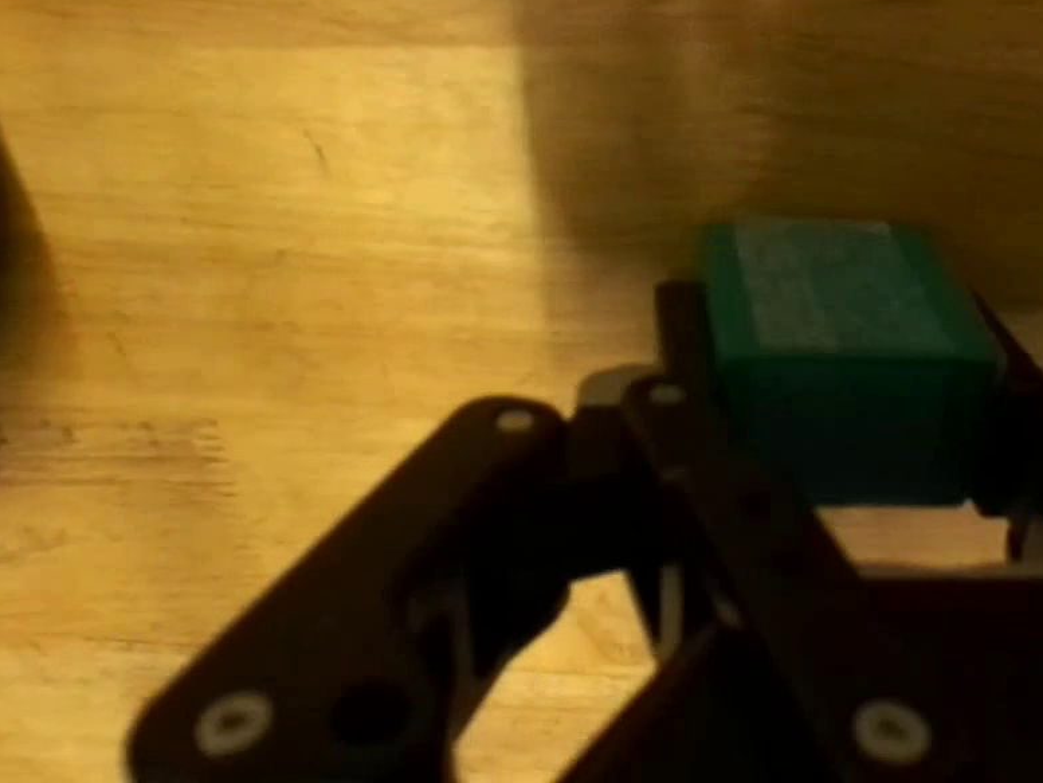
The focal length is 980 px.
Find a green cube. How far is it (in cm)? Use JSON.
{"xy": [859, 361], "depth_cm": 13.4}
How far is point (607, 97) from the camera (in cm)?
17.1
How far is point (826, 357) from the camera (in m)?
0.134
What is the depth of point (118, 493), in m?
0.227
